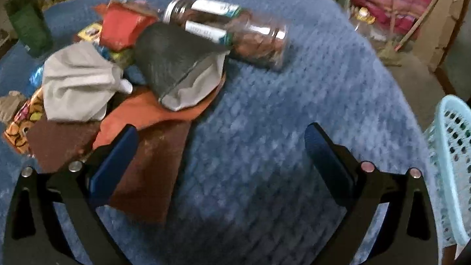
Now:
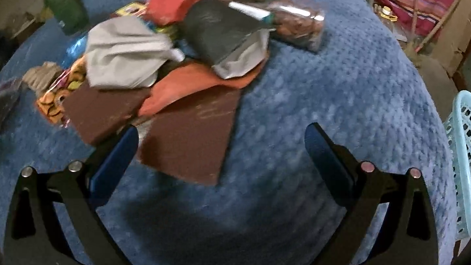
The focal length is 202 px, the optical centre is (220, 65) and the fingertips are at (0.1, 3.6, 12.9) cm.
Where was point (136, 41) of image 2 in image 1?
[86, 73]
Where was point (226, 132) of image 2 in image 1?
[174, 169]
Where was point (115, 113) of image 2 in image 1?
[71, 147]
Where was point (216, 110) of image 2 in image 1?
[164, 145]
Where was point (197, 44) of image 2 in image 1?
[146, 73]
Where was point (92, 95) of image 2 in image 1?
[51, 127]
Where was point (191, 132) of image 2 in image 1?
[140, 169]
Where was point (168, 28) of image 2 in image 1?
[122, 53]
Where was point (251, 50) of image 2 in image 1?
[206, 74]
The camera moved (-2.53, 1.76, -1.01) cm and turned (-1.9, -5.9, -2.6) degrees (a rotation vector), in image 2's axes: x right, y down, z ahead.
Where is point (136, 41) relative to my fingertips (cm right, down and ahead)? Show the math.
In image 1: (86, 73)
Lens distortion: too large to triangulate
Depth by eye ≈ 16.0 cm
Right of the camera ≈ -7.2 cm
Down from the camera ≈ -2.1 cm
Offset = (right, down, depth) - fingertips = (-7.2, -2.1, 16.0) - (0.1, 3.6, 12.9) = (-7.3, -5.7, 3.1) cm
Between the fingers? no
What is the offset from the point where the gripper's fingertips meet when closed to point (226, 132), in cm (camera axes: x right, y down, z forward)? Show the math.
In image 1: (174, 169)
Lens distortion: too large to triangulate
Depth by eye ≈ 13.5 cm
Right of the camera ≈ 0.4 cm
Down from the camera ≈ 4.7 cm
Offset = (right, down, depth) - fingertips = (0.4, 4.7, 13.5) - (0.1, 3.6, 12.9) = (0.3, 1.1, 0.6) cm
Between the fingers? maybe
